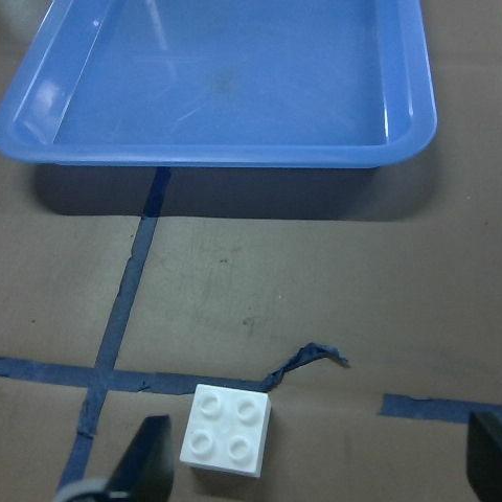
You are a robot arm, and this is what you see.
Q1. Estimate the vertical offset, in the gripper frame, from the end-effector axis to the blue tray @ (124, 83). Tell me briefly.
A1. Move the gripper 6.1 inches up.

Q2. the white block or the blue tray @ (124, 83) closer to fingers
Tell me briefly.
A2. Pretty sure it's the white block.

